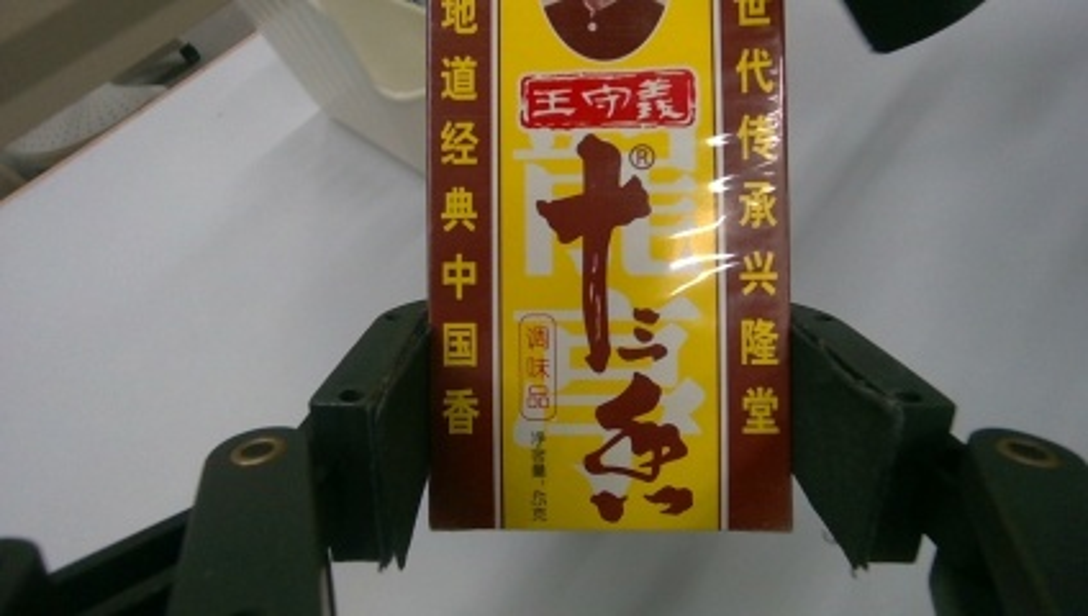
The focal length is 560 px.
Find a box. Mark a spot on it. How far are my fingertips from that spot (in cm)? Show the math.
Where the fingertips would meet: at (592, 345), depth ~ 11.4 cm
Box: at (606, 132), depth ~ 8.1 cm
Forward = object depth - fingertip depth = 8.1 - 11.4 = -3.3 cm
Right of the fingertips ~ -0.1 cm
Down from the fingertips ~ -3.3 cm
Straight-line distance = sqrt(forward**2 + right**2 + down**2) = sqrt((-3.3)**2 + (-0.1)**2 + (-3.3)**2) = 4.7 cm
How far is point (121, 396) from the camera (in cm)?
22.0
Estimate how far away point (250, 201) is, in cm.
27.2
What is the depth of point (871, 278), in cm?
17.4
